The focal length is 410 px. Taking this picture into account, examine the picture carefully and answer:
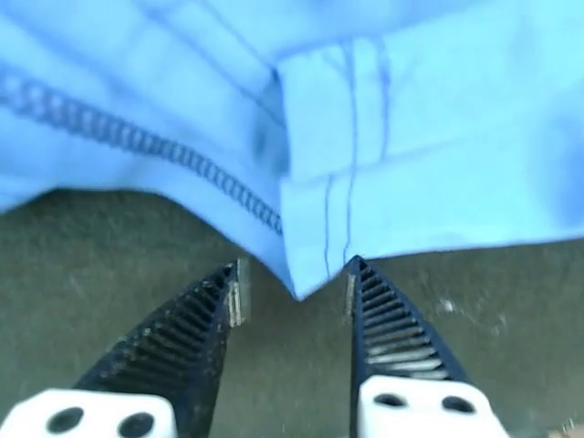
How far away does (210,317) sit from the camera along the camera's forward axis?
10.7 cm

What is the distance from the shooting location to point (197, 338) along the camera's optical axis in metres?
0.098

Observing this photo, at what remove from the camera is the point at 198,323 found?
10.2 centimetres

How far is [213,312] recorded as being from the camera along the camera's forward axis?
0.109 metres

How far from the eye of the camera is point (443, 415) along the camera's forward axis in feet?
0.239

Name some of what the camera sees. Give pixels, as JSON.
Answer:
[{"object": "blue shirt", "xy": [309, 182]}]

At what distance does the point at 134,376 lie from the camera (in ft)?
0.279

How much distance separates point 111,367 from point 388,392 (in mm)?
56

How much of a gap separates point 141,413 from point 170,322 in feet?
0.099

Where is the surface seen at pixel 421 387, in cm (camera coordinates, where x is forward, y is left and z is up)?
(7.9, -2.5, -3.3)

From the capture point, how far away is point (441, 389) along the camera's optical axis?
0.257 ft

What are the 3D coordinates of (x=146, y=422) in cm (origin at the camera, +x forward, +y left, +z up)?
(7.2, 2.5, -3.6)

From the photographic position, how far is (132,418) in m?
0.071
